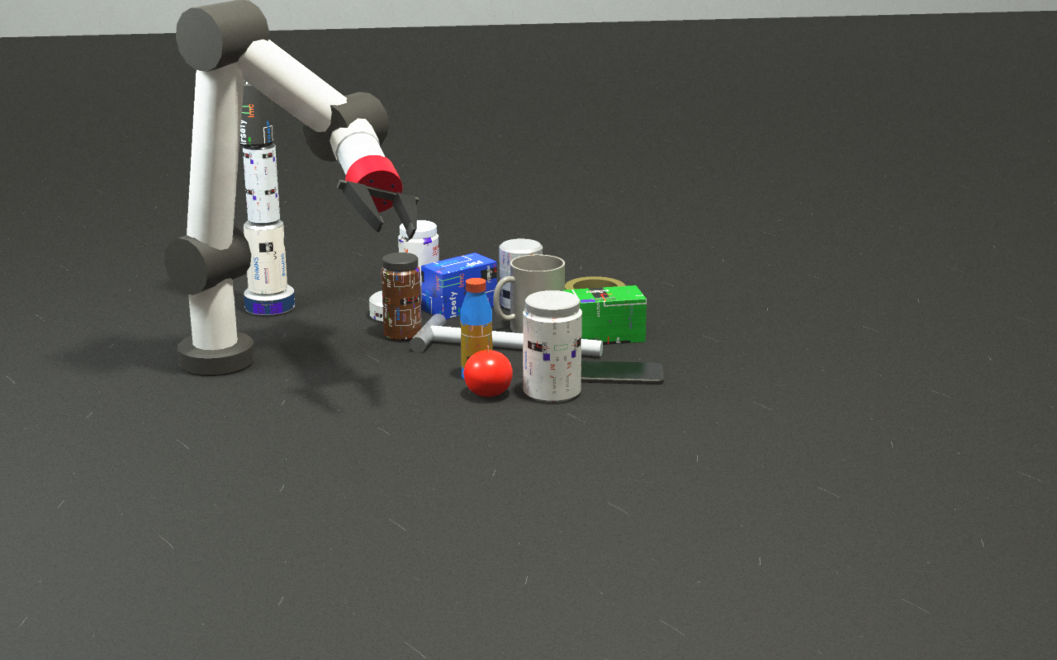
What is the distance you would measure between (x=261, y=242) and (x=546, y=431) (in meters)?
0.677

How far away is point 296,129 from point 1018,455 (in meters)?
2.347

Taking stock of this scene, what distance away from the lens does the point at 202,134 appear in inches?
80.36

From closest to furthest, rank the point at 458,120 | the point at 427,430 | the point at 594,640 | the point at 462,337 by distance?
1. the point at 594,640
2. the point at 427,430
3. the point at 462,337
4. the point at 458,120

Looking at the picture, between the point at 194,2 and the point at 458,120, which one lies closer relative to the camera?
the point at 458,120

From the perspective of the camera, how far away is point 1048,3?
5728 mm

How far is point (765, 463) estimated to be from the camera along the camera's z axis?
1889 millimetres

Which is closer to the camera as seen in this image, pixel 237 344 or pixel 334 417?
pixel 334 417

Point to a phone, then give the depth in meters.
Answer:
(622, 372), 2.163 meters

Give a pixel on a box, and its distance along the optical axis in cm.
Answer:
(613, 314), 227.6 cm

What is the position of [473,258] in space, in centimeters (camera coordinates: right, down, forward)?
(-9.5, -12.3, 245.1)

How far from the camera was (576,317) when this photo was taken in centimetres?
204.3

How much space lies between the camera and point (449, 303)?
2398mm

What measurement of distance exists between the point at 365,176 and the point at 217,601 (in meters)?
0.675

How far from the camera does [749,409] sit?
2053 millimetres

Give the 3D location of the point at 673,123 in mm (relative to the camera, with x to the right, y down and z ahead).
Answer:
(389, -555, 3813)

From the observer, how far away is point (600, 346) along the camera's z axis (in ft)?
7.328

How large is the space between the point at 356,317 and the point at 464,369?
0.389 meters

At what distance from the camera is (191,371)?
2174 mm
